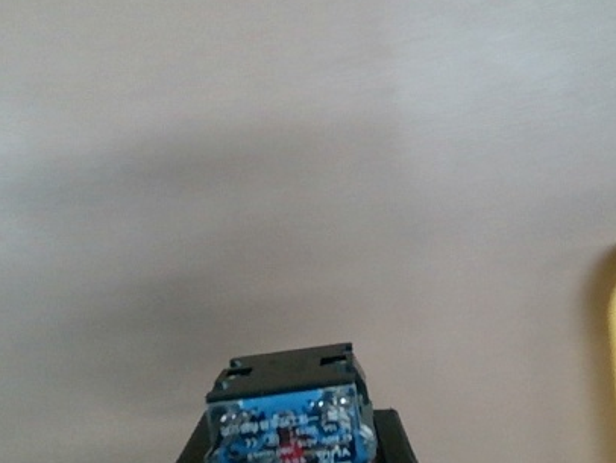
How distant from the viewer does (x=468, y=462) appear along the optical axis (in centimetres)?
35.2

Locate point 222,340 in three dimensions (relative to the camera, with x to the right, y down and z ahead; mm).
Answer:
(-50, 64, 348)

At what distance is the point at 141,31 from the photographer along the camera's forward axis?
1.043 feet

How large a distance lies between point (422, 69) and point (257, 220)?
12.3cm

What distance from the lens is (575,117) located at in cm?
30.9

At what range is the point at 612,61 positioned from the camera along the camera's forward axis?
0.991ft

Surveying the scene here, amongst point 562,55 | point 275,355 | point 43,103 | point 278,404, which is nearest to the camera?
point 278,404

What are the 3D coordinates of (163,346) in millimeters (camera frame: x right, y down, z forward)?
(-85, 68, 351)

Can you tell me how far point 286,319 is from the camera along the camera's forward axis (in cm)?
34.3

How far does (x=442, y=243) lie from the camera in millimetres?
328

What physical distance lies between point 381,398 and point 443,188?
0.424 ft

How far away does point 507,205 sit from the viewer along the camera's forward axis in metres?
0.321

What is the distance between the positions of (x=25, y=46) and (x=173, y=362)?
195mm

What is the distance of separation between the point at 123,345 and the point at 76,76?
0.509 ft

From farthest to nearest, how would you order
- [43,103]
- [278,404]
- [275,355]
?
[43,103]
[275,355]
[278,404]

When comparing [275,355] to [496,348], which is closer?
[275,355]

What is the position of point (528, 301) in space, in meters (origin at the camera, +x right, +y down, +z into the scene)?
(0.127, 0.040, 0.330)

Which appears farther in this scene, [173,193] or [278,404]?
[173,193]

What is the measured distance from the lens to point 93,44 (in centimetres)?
32.1

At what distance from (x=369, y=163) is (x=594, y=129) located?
4.86 inches

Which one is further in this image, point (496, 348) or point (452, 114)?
point (496, 348)

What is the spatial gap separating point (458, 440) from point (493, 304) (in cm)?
8.8

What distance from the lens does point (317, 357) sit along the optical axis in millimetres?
145
